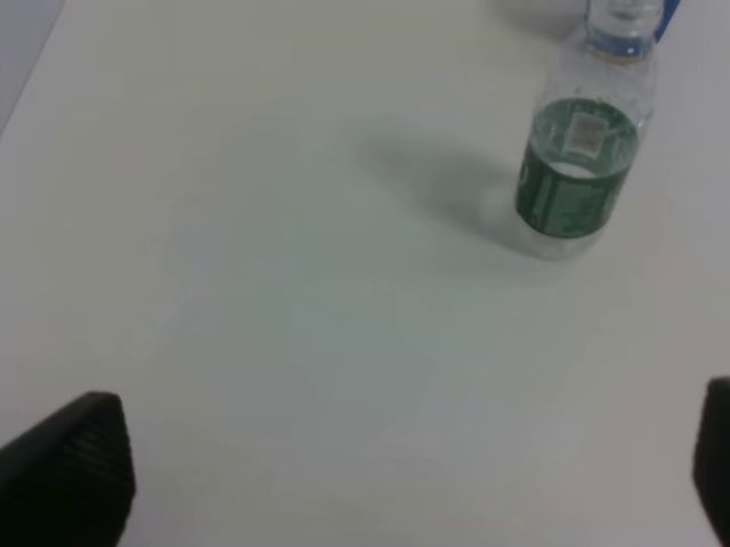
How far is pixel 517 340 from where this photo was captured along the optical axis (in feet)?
1.281

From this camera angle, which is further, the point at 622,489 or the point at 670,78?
the point at 670,78

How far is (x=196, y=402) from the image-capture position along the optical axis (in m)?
0.363

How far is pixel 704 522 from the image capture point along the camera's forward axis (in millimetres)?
327

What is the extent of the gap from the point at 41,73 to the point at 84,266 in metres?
0.211

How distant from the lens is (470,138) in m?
0.496

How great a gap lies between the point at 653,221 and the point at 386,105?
0.206 m

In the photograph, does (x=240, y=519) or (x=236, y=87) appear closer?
(x=240, y=519)

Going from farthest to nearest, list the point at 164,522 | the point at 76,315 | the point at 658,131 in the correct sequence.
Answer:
the point at 658,131 > the point at 76,315 > the point at 164,522

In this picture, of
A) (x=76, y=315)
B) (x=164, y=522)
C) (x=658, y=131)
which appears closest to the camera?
(x=164, y=522)

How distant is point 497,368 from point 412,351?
0.156 ft

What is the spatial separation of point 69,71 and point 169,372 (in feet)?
0.982

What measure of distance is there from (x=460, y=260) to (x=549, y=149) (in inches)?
3.66

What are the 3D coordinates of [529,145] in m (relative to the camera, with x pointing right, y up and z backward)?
(0.086, 0.072, -0.379)

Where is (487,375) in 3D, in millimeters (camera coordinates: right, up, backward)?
(63, -53, -376)

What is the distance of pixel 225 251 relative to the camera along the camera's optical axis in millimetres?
430

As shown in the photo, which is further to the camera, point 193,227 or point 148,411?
point 193,227

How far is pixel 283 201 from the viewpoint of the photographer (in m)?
0.458

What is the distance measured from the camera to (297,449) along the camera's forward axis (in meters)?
0.348

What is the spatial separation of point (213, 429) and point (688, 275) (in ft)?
0.951

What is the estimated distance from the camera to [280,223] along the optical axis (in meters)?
0.445

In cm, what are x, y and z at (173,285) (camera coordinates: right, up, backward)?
(-11.8, -0.5, -41.3)

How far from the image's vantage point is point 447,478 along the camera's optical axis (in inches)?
13.35
